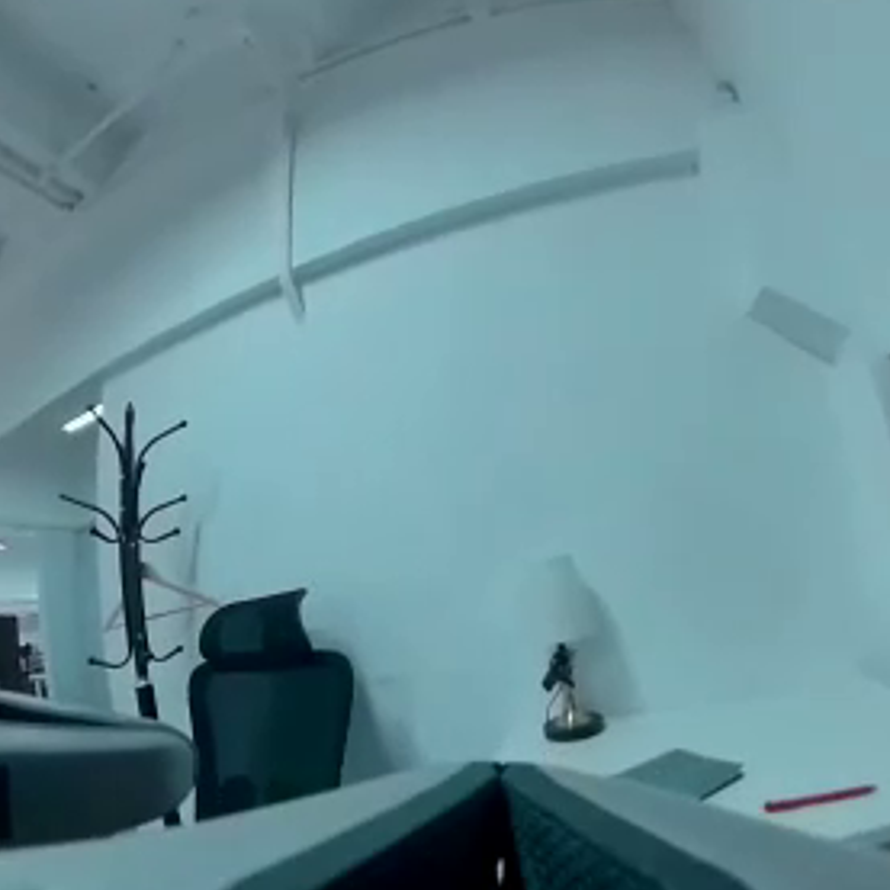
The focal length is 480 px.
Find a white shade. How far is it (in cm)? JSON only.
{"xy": [560, 612], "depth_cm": 99.3}
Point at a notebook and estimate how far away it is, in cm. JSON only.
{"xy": [698, 775], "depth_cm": 64.0}
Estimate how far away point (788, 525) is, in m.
1.041
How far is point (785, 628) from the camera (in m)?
1.013
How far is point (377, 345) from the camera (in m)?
1.385
